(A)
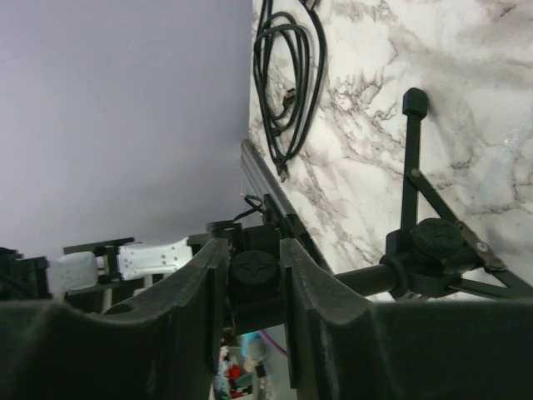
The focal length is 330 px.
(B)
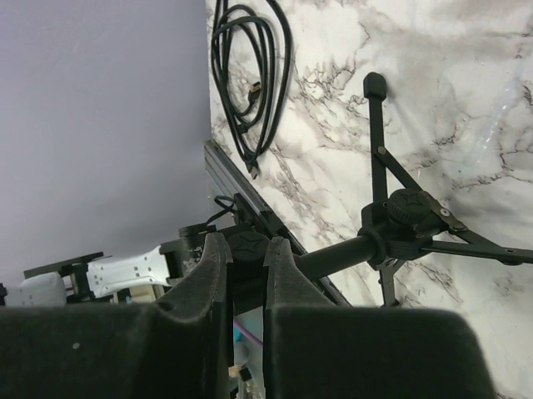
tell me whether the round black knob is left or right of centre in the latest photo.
Right.

